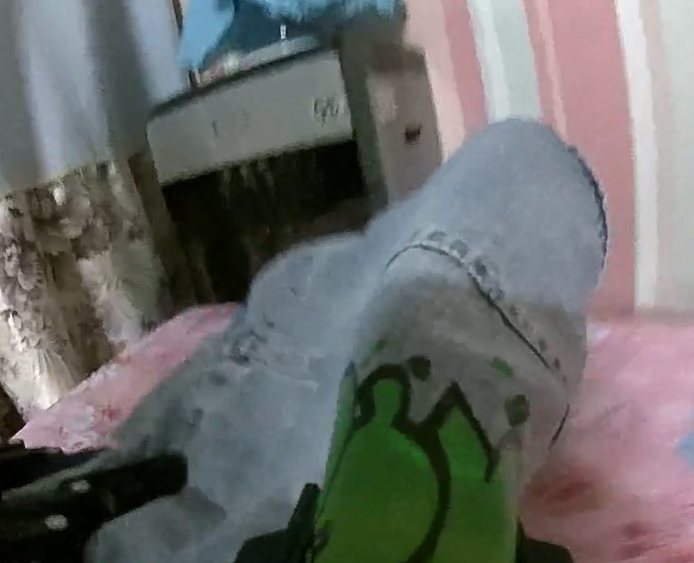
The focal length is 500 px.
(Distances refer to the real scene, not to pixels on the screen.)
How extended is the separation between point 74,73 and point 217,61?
25.5cm

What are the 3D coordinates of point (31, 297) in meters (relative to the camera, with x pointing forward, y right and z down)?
(0.606, -0.454, 0.003)

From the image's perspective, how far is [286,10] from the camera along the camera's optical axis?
2.044 ft

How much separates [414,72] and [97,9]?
612 millimetres

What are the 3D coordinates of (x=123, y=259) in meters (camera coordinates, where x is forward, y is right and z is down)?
(0.785, -0.382, -0.050)

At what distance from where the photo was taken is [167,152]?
0.702m

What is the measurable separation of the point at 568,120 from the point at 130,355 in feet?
2.410

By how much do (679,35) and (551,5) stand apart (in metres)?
0.210

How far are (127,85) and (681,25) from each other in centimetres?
96.6

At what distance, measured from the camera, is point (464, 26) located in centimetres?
74.4

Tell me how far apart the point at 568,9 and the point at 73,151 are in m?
0.817

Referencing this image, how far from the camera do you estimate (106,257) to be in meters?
0.756

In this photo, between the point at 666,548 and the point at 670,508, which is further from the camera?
the point at 670,508

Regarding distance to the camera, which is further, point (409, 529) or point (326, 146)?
point (326, 146)

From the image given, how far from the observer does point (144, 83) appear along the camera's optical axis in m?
0.905

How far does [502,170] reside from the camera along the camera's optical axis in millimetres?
167

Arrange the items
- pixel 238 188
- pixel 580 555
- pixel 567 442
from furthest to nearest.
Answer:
1. pixel 238 188
2. pixel 567 442
3. pixel 580 555

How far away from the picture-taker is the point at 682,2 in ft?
1.799

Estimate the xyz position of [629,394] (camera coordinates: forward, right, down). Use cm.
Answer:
(28.2, 18.6, 7.0)

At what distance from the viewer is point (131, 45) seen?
865 millimetres

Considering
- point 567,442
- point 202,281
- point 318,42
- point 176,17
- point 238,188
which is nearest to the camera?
point 567,442

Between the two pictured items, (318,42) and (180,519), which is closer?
(180,519)

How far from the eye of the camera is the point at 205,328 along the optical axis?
0.570m
